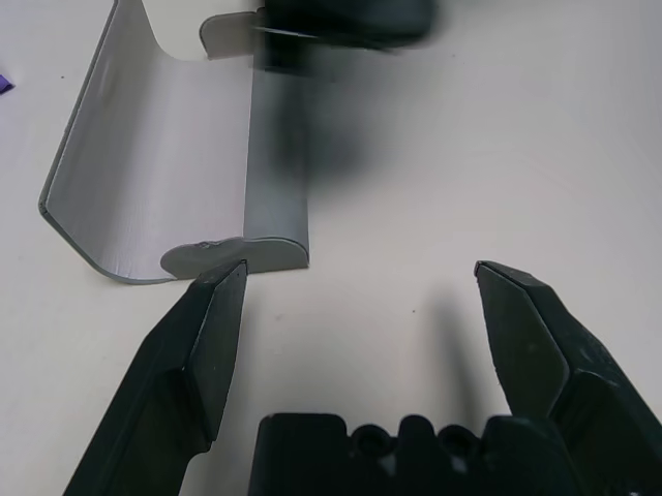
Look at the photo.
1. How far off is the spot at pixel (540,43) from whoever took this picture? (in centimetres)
22.4 centimetres
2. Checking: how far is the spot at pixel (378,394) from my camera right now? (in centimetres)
13.9 centimetres
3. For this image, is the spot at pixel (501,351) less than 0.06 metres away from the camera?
no
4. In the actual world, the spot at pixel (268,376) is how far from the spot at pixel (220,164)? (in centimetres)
10.8 centimetres
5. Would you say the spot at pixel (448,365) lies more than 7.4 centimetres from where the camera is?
yes
